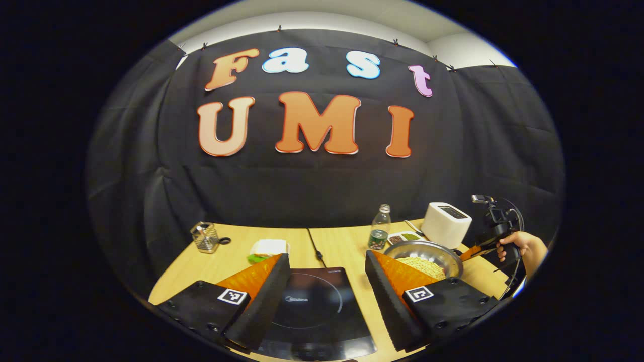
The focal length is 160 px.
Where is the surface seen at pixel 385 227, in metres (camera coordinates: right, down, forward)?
(0.204, 0.164, 0.471)

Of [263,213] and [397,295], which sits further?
[263,213]

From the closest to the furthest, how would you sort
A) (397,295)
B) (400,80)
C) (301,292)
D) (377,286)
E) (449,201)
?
(397,295)
(377,286)
(301,292)
(400,80)
(449,201)

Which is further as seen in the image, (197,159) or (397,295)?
(197,159)

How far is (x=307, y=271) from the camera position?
40.3cm

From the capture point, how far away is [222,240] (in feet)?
1.81

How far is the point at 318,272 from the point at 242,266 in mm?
262

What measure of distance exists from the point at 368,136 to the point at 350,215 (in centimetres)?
44.5

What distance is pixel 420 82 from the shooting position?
0.60 metres

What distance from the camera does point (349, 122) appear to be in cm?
63.0

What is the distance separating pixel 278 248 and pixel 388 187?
1.937 feet

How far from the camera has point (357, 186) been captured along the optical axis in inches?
28.84

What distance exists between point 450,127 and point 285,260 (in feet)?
3.56

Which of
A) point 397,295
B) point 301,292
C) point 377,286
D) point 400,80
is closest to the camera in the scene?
point 397,295

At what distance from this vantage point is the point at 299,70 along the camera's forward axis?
1.764ft

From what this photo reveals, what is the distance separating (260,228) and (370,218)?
562 millimetres

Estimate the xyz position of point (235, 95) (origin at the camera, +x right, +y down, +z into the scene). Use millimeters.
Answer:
(-381, -441, 542)

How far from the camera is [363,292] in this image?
0.34 metres

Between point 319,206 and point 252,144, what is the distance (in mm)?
442

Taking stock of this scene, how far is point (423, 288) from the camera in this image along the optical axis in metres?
0.06

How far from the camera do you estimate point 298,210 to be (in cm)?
74.9

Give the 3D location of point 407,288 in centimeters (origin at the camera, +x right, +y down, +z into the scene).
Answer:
(5.5, 7.7, 7.0)

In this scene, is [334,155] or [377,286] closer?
[377,286]
